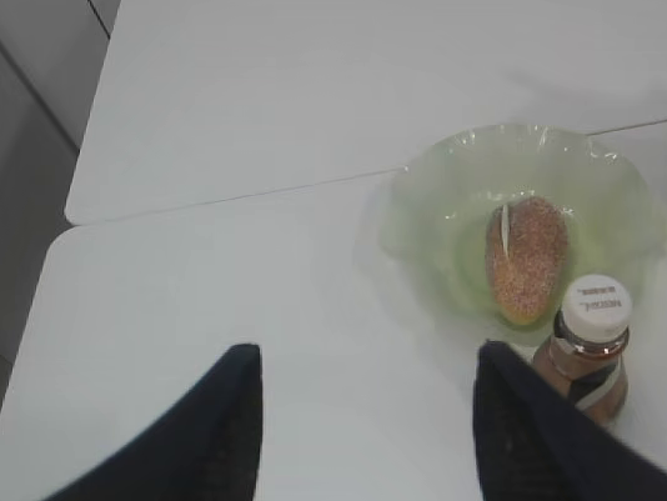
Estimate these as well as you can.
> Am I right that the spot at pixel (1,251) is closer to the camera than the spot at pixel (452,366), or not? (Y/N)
N
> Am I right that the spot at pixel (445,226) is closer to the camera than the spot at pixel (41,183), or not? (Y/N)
Y
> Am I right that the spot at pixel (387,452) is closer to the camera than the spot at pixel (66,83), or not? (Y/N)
Y
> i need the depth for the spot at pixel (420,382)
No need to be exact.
19 inches
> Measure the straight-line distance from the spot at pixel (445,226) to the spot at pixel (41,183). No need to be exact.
39 inches
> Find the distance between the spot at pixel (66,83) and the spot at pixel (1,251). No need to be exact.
14 inches
